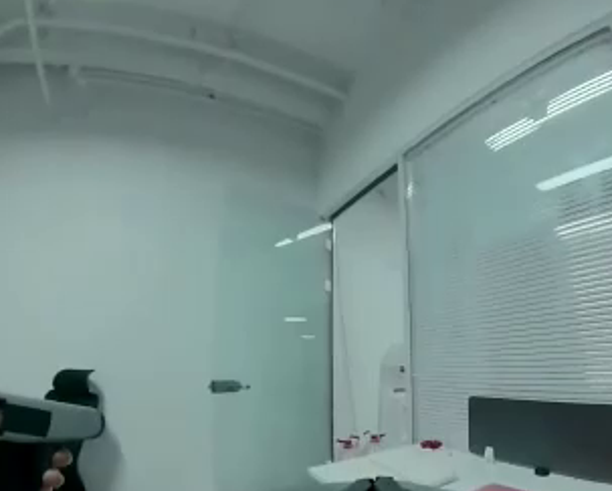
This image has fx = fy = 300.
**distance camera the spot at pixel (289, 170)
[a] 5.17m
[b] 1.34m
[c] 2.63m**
[c] 2.63m

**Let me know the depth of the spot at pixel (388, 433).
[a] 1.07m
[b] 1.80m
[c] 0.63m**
[b] 1.80m

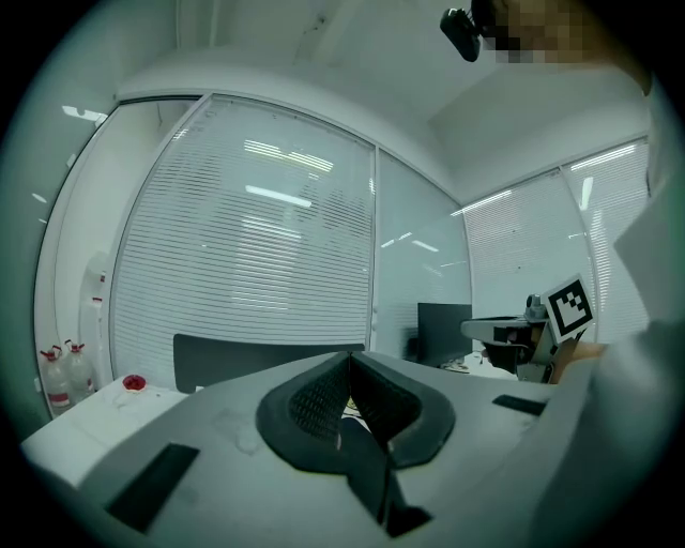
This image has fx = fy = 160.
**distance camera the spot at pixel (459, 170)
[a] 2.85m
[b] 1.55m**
[b] 1.55m

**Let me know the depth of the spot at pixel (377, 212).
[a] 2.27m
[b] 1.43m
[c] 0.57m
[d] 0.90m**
[d] 0.90m

